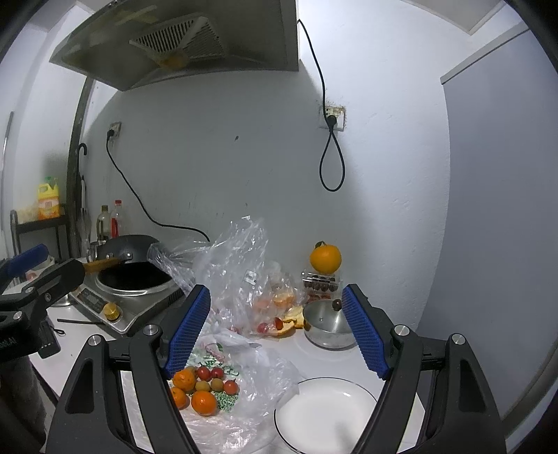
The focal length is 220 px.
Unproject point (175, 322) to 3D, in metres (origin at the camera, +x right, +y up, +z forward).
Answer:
(-0.045, -0.042, 0.083)

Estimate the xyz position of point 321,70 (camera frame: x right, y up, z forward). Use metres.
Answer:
(0.176, 0.603, 0.646)

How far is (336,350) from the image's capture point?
450 mm

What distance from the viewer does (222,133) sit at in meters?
0.725

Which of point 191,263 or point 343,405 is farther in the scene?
point 191,263

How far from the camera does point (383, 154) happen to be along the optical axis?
26.51 inches

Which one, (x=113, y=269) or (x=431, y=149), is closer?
(x=113, y=269)

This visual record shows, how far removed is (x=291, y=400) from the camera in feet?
0.947

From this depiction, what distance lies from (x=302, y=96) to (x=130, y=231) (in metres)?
0.919

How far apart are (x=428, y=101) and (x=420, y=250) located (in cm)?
62.9

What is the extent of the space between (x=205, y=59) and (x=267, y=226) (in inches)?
28.06

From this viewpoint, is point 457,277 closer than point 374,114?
Yes

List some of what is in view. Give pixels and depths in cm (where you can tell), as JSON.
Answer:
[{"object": "small steel pot", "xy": [328, 330]}, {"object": "plastic bag", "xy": [244, 391], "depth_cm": 31.1}, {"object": "white plate", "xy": [324, 412]}, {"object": "fruits", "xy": [201, 386], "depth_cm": 29.0}]

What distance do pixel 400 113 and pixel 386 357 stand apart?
0.871 metres

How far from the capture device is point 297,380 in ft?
1.006

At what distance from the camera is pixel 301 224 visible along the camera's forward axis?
0.743m

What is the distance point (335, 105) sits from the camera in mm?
666

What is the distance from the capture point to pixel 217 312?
0.491 m
